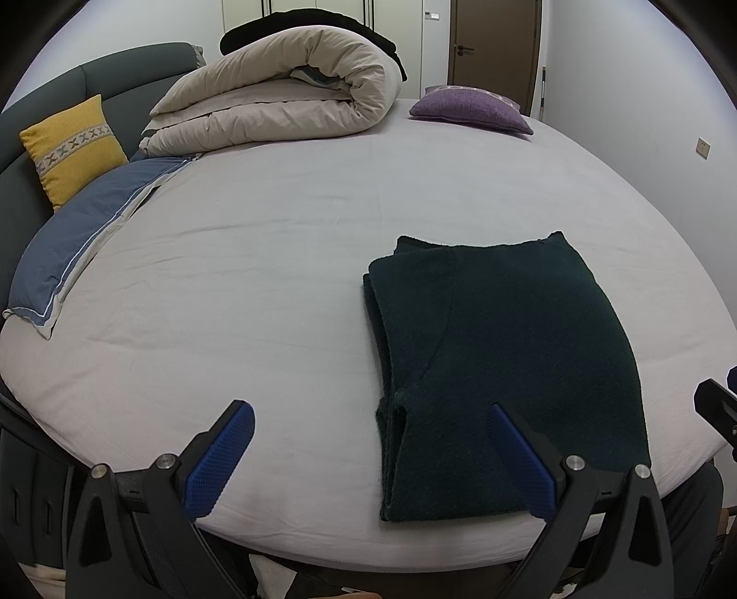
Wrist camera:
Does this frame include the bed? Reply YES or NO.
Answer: YES.
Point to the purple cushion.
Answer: 470,108
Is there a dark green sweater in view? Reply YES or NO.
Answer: YES.
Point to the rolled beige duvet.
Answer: 285,106
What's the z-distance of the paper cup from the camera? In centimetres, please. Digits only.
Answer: Not found.
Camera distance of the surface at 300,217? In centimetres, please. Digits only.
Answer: 37.7
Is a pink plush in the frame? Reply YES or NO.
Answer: NO.
